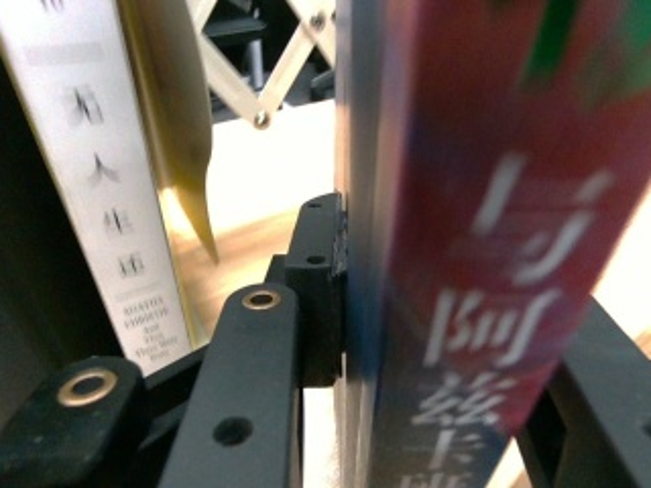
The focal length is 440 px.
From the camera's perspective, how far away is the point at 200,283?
230 millimetres

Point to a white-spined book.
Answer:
(88, 184)

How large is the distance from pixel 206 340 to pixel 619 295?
0.214 metres

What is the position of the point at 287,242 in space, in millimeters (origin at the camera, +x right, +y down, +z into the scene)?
(-21, -1, 255)

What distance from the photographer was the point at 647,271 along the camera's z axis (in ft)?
0.794

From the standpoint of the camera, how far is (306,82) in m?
1.989

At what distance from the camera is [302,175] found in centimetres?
31.1

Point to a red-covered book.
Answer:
[497, 204]

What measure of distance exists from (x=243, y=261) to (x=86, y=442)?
0.640ft

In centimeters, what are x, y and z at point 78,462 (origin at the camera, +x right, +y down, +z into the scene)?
(-2.6, 2.3, 4.8)

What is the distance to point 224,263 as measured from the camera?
0.242m

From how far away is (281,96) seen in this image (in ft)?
0.821

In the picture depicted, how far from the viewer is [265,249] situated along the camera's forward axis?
252mm

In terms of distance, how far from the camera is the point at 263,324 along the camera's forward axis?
0.070m

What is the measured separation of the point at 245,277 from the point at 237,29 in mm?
1356

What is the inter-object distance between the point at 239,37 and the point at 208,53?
4.286 feet

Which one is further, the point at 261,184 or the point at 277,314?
the point at 261,184

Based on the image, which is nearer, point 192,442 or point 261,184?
point 192,442
